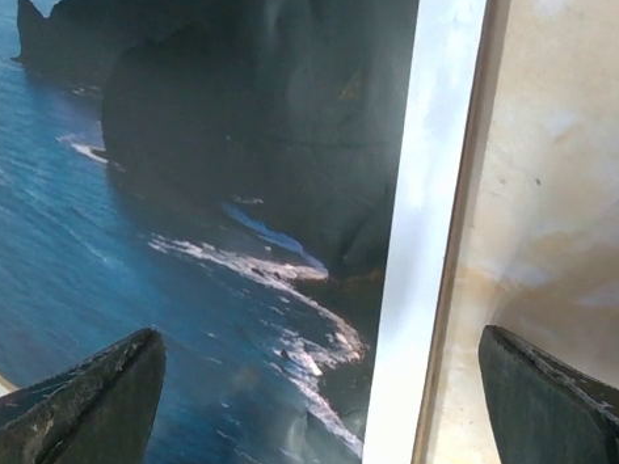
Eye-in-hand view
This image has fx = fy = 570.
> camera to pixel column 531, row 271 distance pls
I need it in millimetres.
135 mm or so.
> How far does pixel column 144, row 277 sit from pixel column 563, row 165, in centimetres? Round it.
Somewhere around 17 cm.
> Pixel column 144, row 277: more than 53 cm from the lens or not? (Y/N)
N
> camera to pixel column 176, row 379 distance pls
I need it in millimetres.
I'd say 237 mm.
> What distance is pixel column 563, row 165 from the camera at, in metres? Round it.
0.12 m from the camera.
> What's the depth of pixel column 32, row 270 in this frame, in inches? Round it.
That's 11 in.
